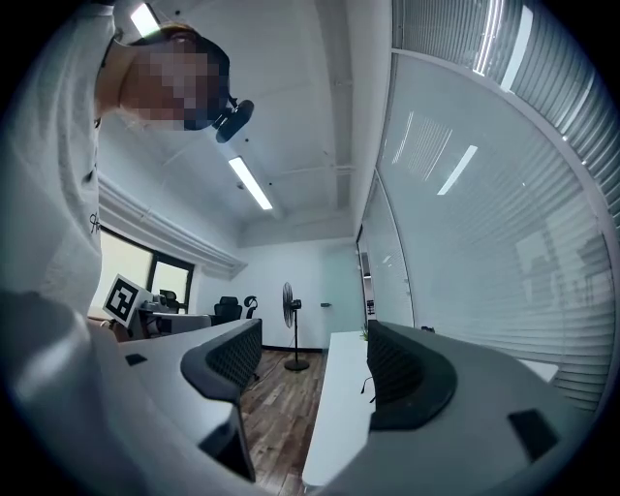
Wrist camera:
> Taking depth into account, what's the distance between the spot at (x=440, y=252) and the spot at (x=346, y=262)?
Approximately 2.57 meters
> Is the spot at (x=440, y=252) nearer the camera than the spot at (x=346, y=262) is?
Yes
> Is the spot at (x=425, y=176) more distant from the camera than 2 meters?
No
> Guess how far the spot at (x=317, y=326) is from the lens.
Approximately 2.79 meters
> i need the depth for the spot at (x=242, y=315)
Approximately 3.14 meters
